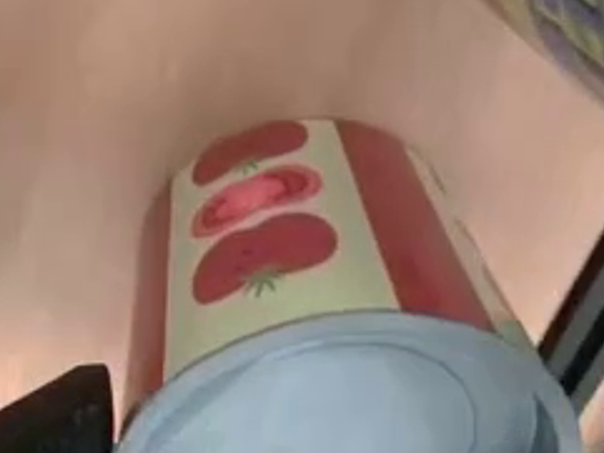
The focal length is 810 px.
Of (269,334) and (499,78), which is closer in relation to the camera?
(269,334)

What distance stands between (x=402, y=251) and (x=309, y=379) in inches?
0.82

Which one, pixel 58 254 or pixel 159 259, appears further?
pixel 58 254

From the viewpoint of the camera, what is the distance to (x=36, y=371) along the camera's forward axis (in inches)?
6.45

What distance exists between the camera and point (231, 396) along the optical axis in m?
0.106

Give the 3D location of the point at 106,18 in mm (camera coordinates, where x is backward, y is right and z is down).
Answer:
(-131, -31, -33)

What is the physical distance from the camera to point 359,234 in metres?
0.107

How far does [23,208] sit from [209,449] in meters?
0.061

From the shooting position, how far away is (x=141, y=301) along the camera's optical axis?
4.80 inches

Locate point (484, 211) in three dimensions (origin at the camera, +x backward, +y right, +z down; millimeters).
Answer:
(-159, 36, -3)

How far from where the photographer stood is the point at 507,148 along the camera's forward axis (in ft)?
0.499

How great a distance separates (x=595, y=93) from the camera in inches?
2.76

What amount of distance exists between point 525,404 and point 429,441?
0.59 inches

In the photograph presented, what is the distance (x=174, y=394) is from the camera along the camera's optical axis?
0.309ft

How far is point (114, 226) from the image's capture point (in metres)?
0.150

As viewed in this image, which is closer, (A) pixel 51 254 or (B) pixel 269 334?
(B) pixel 269 334

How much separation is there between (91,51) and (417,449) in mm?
81

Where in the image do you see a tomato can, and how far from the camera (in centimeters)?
[342,436], 11.2 centimeters
